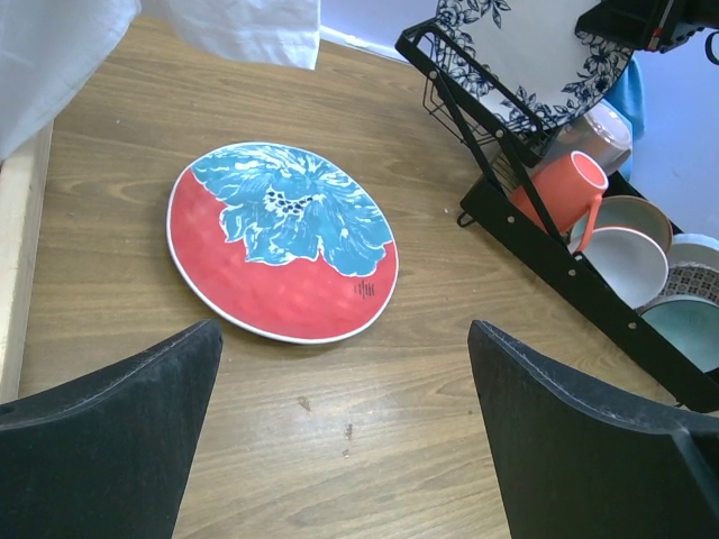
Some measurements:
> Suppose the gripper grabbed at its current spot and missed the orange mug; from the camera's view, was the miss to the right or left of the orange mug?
left
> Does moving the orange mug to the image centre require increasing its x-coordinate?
no
